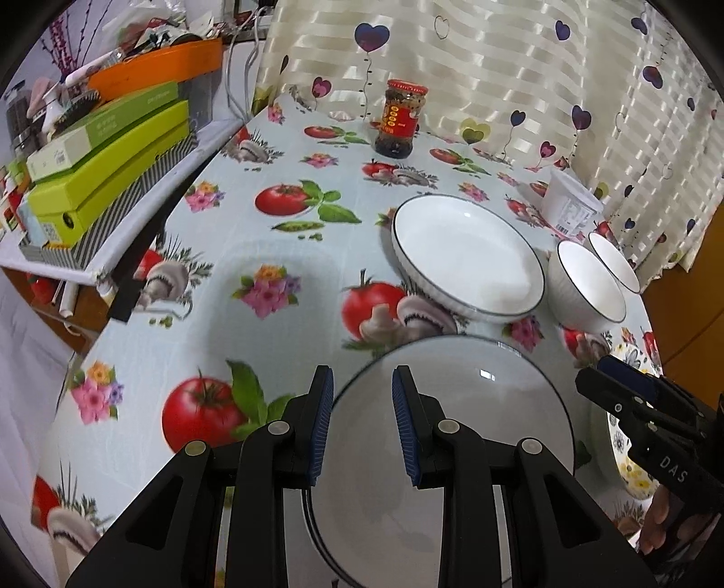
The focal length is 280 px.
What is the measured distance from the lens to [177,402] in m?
0.160

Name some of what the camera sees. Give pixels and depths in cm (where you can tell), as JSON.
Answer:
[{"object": "orange bin", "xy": [159, 73]}, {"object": "yellow floral plate", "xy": [639, 479]}, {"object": "white tub", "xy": [570, 204], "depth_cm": 33.6}, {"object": "sauce jar", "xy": [401, 120], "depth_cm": 36.3}, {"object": "wide white dish", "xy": [466, 258], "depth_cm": 29.1}]

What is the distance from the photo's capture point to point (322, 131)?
45.7cm

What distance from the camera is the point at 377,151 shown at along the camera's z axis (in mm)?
423

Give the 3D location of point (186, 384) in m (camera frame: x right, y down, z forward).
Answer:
(-0.127, 0.059, 0.169)

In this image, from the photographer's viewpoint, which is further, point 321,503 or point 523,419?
point 523,419

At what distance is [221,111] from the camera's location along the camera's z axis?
1.566 feet

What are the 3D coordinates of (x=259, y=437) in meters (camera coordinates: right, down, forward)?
(-0.030, 0.040, 0.073)

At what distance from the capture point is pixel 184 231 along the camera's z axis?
254 millimetres

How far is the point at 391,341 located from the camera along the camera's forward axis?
21.7 cm

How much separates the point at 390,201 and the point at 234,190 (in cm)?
20.0

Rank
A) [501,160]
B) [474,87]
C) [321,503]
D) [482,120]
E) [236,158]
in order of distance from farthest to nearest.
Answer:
[501,160], [482,120], [474,87], [236,158], [321,503]

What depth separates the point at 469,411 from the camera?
177 millimetres

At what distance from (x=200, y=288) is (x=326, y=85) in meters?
0.489

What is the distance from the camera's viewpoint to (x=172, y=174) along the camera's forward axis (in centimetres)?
33.1

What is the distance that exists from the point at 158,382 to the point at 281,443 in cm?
15.9

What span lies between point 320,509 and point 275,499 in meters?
0.088

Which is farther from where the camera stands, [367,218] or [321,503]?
[367,218]
